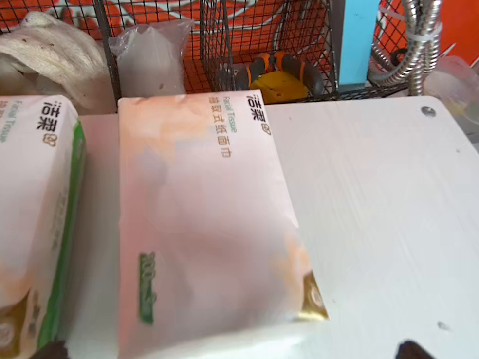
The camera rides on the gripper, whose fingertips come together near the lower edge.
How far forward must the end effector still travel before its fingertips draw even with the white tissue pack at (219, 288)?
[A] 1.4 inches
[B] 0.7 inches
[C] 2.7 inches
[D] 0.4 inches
A
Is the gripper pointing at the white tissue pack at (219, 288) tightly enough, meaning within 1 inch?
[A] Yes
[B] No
A
